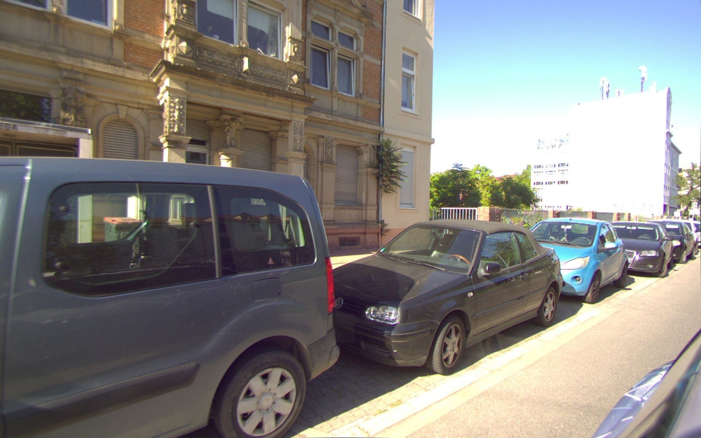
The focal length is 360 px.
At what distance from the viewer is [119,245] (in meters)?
1.88

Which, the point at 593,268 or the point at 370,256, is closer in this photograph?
the point at 370,256

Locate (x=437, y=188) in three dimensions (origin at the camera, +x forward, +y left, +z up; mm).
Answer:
(39072, -9846, 2697)

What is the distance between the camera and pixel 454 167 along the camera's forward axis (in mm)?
36731

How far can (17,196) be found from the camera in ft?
5.35

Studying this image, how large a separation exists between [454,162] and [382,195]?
25.4m

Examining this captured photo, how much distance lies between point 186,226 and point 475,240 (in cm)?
325

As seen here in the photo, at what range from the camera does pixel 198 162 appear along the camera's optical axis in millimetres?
2463

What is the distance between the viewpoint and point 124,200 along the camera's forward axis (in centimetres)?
191

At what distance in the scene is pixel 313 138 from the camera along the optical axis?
38.9 feet

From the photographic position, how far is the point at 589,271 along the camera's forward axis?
644 centimetres

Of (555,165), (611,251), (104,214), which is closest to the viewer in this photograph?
(104,214)

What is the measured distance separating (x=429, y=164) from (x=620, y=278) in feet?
27.5

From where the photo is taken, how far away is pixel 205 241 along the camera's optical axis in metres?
2.07

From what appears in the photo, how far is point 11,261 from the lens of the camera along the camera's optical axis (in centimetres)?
156

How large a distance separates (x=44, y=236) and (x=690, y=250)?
1751 centimetres

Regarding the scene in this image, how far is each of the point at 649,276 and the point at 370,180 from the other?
27.9ft

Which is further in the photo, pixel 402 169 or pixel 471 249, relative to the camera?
pixel 402 169

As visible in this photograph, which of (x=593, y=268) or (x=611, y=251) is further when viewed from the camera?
(x=611, y=251)

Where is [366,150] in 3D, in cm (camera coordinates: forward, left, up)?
(1317, -75, 223)

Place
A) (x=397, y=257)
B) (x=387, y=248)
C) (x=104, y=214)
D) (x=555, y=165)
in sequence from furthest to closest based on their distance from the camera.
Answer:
(x=555, y=165) > (x=387, y=248) > (x=397, y=257) > (x=104, y=214)

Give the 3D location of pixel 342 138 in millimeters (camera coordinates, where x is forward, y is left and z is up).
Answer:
(12447, 126, 2540)

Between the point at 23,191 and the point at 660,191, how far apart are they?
7862 centimetres
